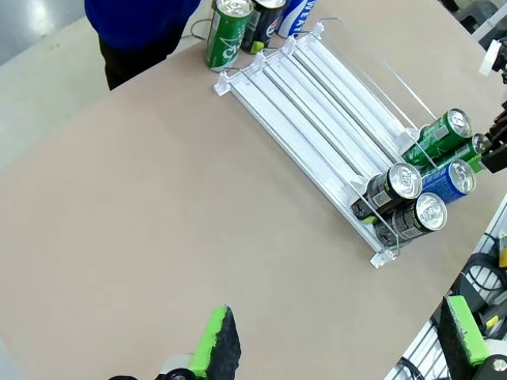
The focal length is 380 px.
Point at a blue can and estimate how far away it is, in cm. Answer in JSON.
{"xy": [451, 181], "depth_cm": 48.6}
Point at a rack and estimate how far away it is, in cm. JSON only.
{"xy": [334, 119], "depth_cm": 61.4}
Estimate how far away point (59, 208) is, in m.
0.424
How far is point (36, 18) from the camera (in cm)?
135.0
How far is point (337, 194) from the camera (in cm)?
57.1
